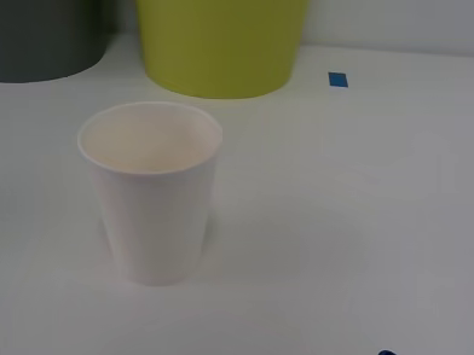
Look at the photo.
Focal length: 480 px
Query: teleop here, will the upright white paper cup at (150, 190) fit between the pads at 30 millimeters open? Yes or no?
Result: no
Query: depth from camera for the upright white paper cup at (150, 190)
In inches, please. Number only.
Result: 8.4
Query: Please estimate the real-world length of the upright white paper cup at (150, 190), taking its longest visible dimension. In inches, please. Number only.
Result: 3.8
